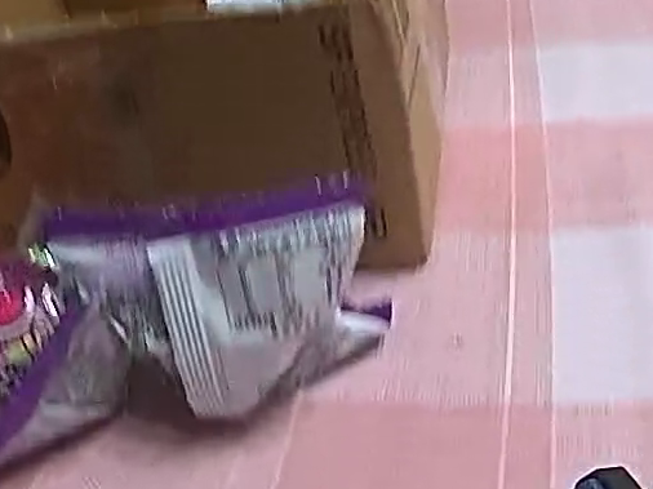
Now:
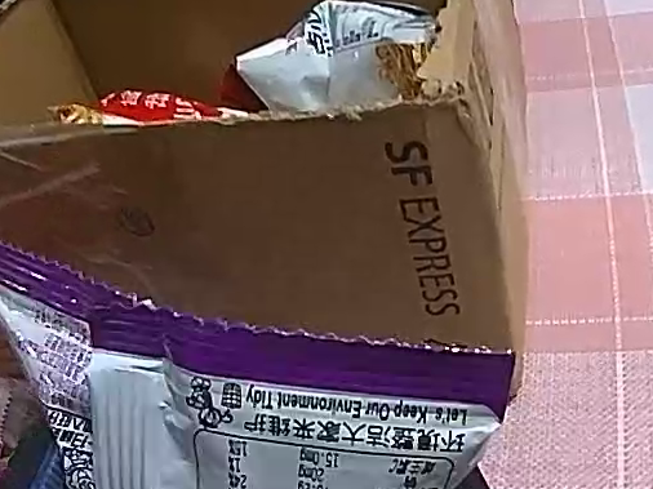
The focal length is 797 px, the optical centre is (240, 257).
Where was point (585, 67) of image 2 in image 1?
[504, 33]
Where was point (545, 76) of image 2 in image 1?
[468, 41]
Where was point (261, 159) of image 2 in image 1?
[226, 46]
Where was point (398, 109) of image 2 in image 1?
[329, 5]
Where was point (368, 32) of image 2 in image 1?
out of view
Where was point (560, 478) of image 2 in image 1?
[460, 318]
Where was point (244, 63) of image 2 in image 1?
out of view
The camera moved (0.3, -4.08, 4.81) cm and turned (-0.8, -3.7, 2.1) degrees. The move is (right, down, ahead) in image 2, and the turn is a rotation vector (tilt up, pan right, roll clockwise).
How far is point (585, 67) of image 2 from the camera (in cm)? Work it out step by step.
Same point in image 1: (504, 33)
Lens distortion: too large to triangulate
Depth by eye ≈ 31.2 cm
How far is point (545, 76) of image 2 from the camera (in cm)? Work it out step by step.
Same point in image 1: (468, 41)
Lens distortion: too large to triangulate
Depth by eye ≈ 31.6 cm
